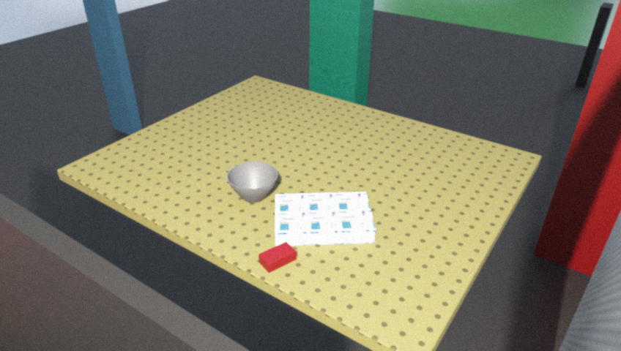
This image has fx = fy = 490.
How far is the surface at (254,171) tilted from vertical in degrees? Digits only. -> 25
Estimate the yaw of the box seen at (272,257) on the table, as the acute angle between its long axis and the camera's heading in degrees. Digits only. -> 54
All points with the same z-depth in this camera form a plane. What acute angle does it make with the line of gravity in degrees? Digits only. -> 33
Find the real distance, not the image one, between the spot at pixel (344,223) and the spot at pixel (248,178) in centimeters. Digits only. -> 26
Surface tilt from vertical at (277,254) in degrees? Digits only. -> 90
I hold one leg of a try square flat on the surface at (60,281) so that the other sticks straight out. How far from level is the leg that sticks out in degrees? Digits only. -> 0
